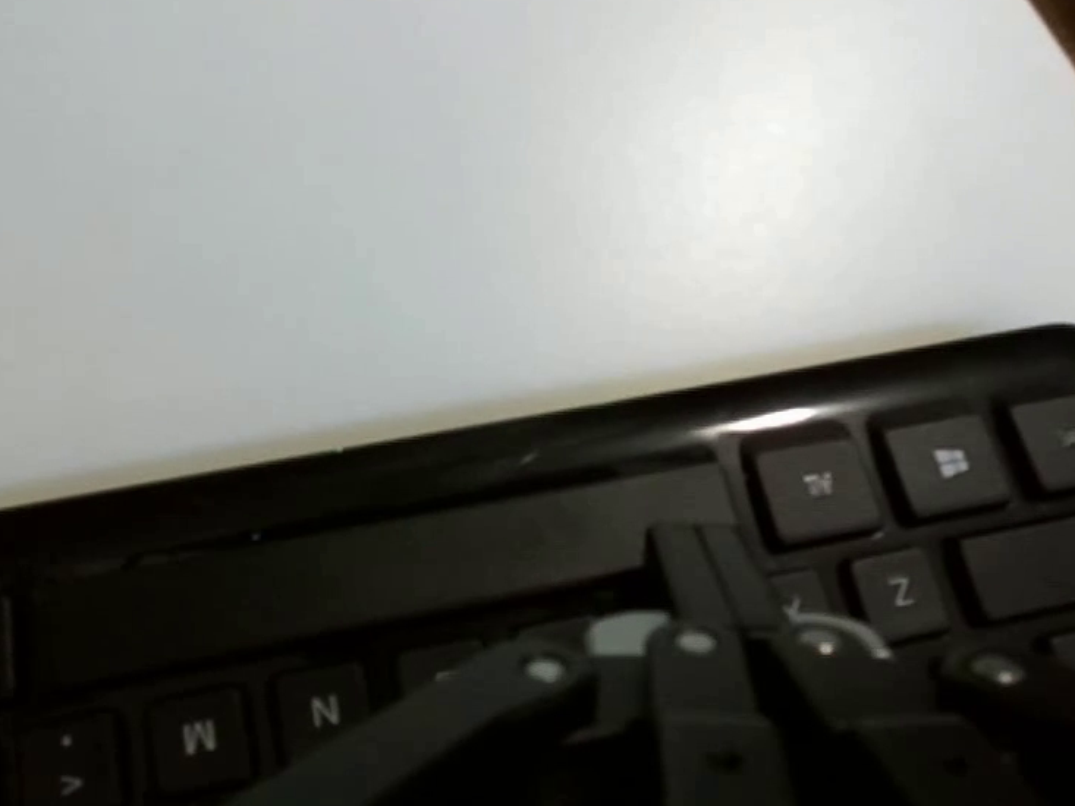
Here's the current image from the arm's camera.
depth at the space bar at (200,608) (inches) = 6.6
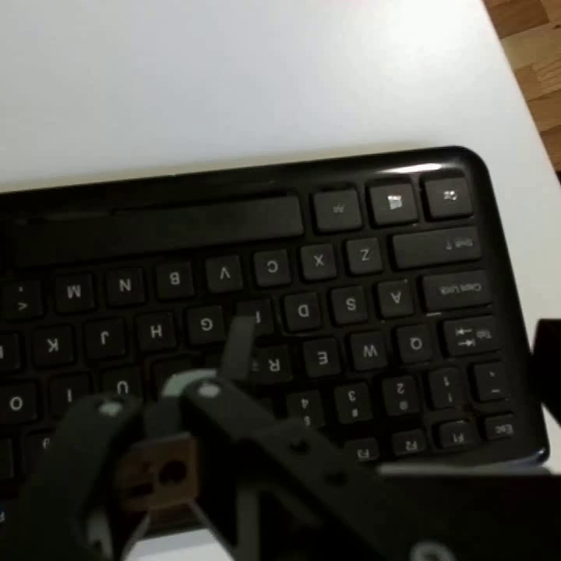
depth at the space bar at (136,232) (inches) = 8.8
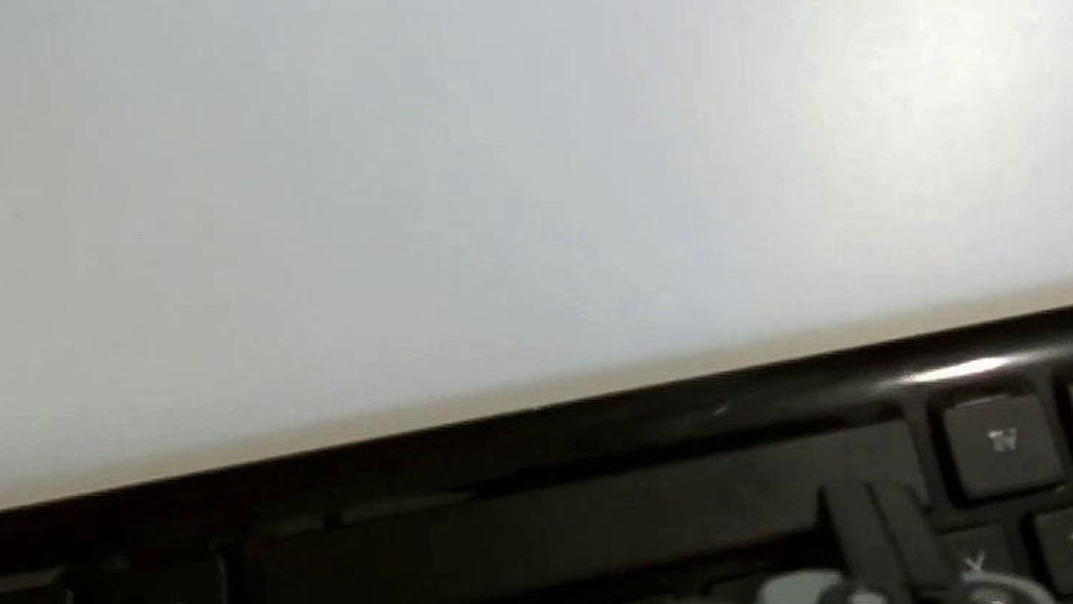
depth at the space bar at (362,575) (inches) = 6.8
